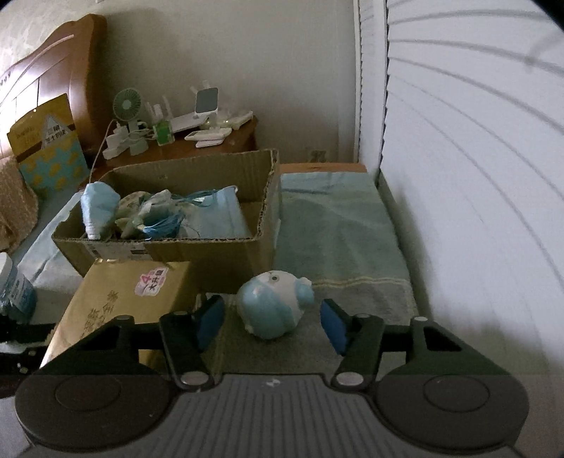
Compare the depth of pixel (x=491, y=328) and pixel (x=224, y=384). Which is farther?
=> pixel (x=491, y=328)
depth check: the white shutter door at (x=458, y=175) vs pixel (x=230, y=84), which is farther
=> pixel (x=230, y=84)
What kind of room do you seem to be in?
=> Bedroom
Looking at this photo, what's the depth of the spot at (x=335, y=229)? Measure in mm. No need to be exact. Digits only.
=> 259
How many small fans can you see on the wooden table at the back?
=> One
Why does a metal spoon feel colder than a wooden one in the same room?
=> Metal conducts heat away from your hand faster than wood does.
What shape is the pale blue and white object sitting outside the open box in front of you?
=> Round, like a ball
